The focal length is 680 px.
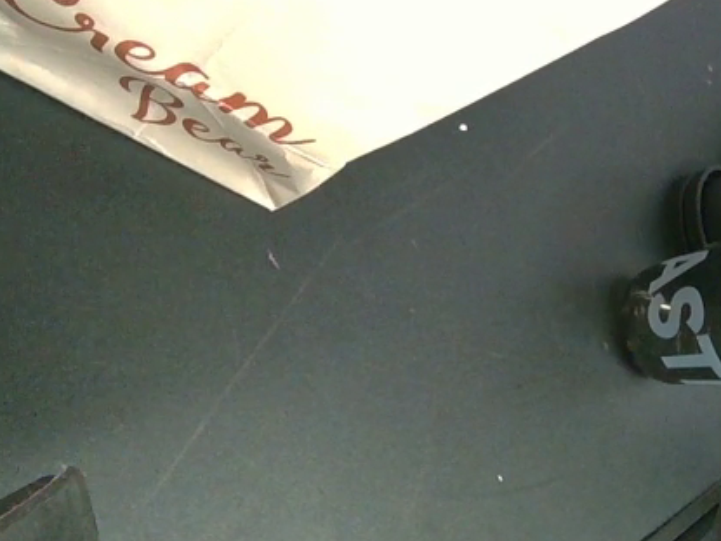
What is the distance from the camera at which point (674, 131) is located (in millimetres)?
444

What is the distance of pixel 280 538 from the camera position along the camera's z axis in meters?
0.231

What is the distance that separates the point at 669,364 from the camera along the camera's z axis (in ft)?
1.111

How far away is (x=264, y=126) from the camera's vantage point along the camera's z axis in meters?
0.195

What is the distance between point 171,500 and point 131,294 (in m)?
0.065

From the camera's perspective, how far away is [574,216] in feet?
1.187

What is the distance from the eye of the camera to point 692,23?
494 millimetres

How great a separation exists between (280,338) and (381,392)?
0.157 feet

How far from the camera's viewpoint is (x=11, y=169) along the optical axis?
207mm

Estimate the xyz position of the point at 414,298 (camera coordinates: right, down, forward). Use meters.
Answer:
(0.023, 0.012, 0.286)

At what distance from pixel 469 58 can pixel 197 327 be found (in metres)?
0.128

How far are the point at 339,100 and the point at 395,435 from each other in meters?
0.141

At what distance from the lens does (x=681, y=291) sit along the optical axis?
12.84 inches

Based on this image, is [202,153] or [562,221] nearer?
[202,153]

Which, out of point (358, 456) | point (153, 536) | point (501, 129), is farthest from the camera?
point (501, 129)

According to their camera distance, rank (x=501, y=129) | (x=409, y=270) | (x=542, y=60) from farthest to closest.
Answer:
(x=501, y=129)
(x=409, y=270)
(x=542, y=60)

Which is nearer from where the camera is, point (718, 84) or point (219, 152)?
point (219, 152)

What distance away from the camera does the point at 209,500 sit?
0.721 ft

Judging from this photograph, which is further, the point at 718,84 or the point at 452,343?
the point at 718,84

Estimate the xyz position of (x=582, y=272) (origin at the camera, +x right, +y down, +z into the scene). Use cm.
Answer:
(11.9, 0.1, 35.6)

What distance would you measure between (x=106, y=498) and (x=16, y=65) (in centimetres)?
13.1

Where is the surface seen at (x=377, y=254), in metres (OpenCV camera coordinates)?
(0.007, -0.006, 0.279)

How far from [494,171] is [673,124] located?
0.190m
